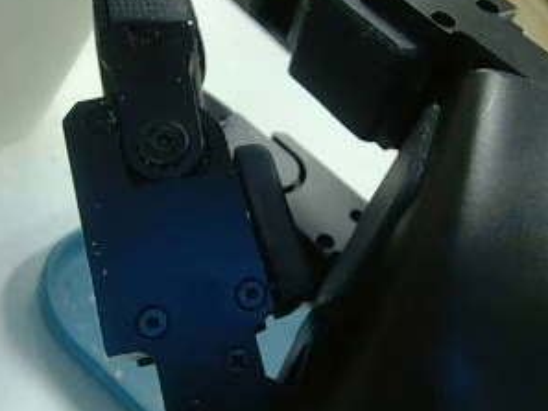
Tell me how far into the scene point (227, 410) sits, measured from the camera.
1) 0.072 m
2) 0.105 m
1
What's farther from the viewpoint: point (244, 321) or point (8, 367)?
1) point (8, 367)
2) point (244, 321)
1
How far off is point (17, 63) from whoever took this picture?
1) 0.109 m
2) 0.210 m
2
Tell me the distance from the camera to point (163, 139).
1) 0.112 m
2) 0.160 m
3) 0.079 m
3
In this picture, how far from the camera is point (35, 352)?
1) 0.091 m
2) 0.178 m
2
So how far away from us is point (15, 139) in this picture?
1) 0.110 m
2) 0.948 m
3) 0.462 m
4) 0.226 m
4
